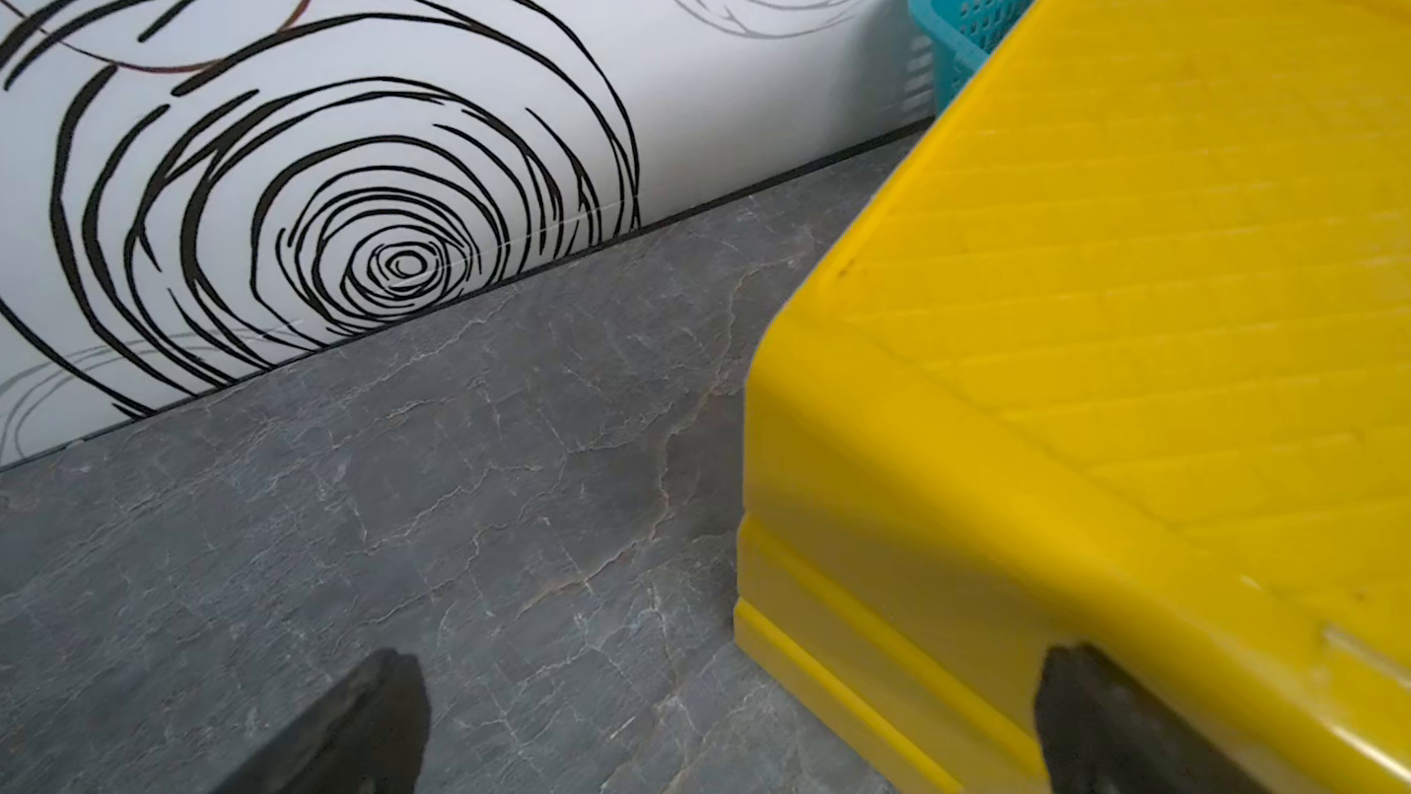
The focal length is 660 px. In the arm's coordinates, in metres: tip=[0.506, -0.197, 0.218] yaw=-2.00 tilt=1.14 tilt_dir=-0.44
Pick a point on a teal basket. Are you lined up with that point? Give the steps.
Teal basket: pixel (954, 10)
Going straight down, the gripper lands at: (719, 792)
Gap right in the picture ≈ 0.141 m
Gap up in the picture ≈ 0.358 m
Picture right, in the arm's axes = (cos(yaw), sin(yaw)) = (cos(-2.00), sin(-2.00)) = (-0.416, -0.909)
Picture up, in the arm's axes = (-sin(yaw), cos(yaw)) = (0.909, -0.416)
Move = gap right × picture right + gap up × picture up = 0.141 × (-0.416, -0.909) + 0.358 × (0.909, -0.416) = (0.267, -0.277) m
New position = tip + move = (0.506, -0.197) + (0.267, -0.277) = (0.773, -0.474) m
Length of the move = √(0.267² + (-0.277)²) = 0.385 m
Lined up (within 0.02 m)? 0.385 ≥ 0.02, so no
